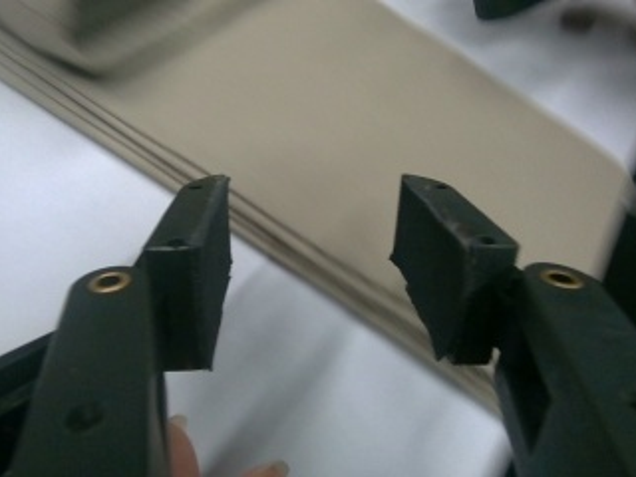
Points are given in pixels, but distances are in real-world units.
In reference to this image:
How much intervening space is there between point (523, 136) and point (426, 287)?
0.113 meters

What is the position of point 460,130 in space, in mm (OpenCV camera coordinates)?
(53, -41, 165)

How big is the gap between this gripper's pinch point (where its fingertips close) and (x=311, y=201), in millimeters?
19

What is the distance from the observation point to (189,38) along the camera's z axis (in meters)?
0.156

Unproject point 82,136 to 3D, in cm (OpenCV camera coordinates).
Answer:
(-6.8, -3.0, 12.0)

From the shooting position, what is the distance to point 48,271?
0.106 metres

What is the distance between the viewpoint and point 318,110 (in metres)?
0.151

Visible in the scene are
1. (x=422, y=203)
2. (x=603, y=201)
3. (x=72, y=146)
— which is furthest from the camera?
(x=603, y=201)

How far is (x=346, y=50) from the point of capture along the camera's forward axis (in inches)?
6.80

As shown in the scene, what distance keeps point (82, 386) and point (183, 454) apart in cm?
4.8

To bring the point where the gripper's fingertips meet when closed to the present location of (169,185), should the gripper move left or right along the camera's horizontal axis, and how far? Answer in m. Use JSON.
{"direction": "left", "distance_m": 0.039}

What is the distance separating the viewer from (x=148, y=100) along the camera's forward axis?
13.3cm

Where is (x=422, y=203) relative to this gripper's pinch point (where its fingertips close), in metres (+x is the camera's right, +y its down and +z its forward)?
(0.023, -0.003, -0.016)

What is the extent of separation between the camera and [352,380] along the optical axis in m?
0.110

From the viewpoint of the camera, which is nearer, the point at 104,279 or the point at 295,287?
the point at 104,279

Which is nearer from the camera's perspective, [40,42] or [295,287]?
[295,287]

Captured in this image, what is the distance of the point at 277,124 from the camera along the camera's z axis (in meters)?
0.141

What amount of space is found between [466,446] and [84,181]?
4.77 inches

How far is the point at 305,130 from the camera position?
14.3 centimetres

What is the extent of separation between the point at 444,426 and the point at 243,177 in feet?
0.280

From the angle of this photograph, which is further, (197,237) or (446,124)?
(446,124)

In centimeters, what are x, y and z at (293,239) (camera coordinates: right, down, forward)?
(-0.7, 0.0, 11.6)

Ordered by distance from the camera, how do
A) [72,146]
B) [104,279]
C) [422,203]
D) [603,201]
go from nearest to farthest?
[104,279], [422,203], [72,146], [603,201]

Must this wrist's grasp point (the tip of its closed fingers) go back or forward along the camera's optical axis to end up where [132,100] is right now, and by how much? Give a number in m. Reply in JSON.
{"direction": "forward", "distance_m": 0.024}

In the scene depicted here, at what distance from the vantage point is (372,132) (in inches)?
5.95

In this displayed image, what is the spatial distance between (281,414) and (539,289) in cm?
6.4

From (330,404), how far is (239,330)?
1.14 inches
